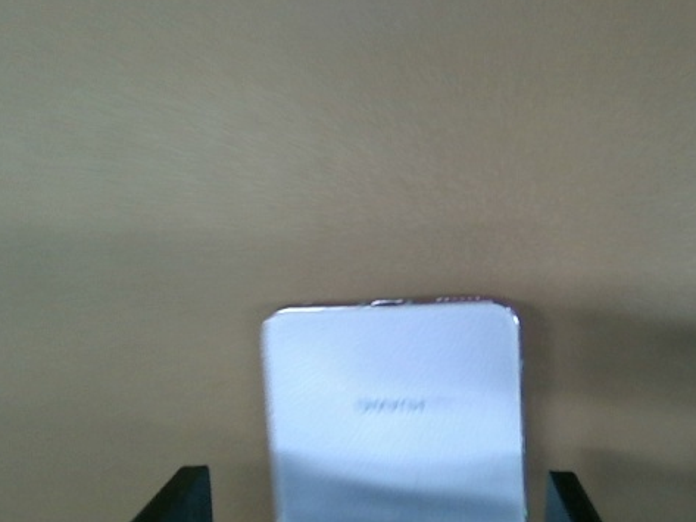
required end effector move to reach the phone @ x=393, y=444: Right by 0 centimetres / up by 1 centimetre / forward by 1 centimetre.
